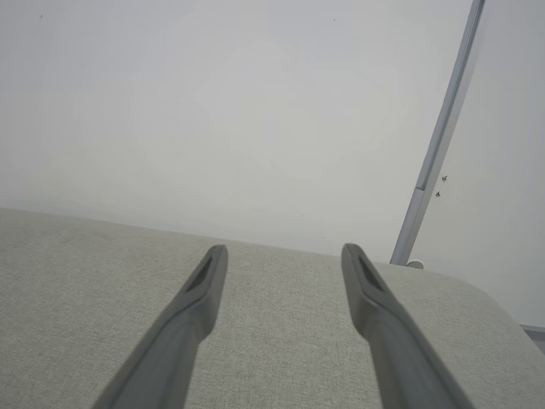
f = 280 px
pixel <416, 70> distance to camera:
501 mm.
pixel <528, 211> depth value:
634 mm.
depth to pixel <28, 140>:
609 mm.
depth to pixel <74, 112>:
578 mm.
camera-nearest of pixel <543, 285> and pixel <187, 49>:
Pixel <187, 49>.
